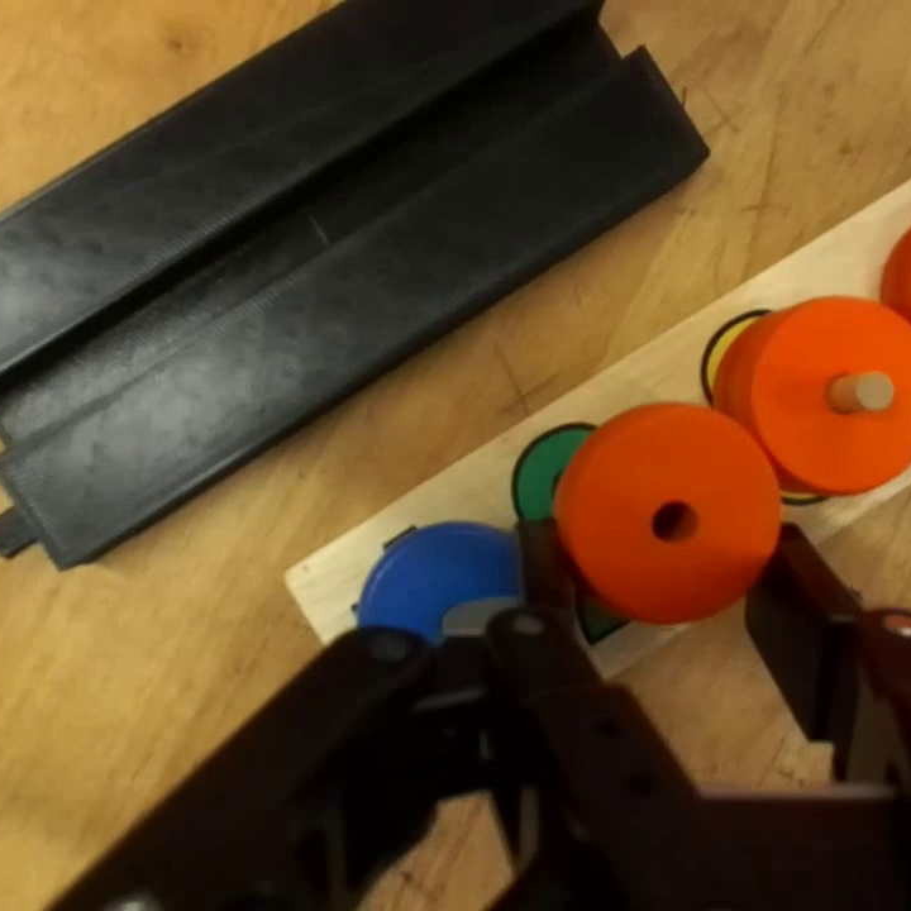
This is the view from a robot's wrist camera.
**Give me the width of the black grooved rectangle at 98,476, please. Measure in millimetres. Return JSON.**
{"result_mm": 25}

**What's the 3D distance the black grooved rectangle at 98,476 to the blue disc at 452,564, in millimetres? Return JSON.**
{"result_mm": 69}

**The black grooved rectangle at 98,476 — how long is it, in millimetres? Return JSON.**
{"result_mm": 148}

**What's the depth to the black grooved rectangle at 98,476, in millimetres? Return JSON.**
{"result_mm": 175}

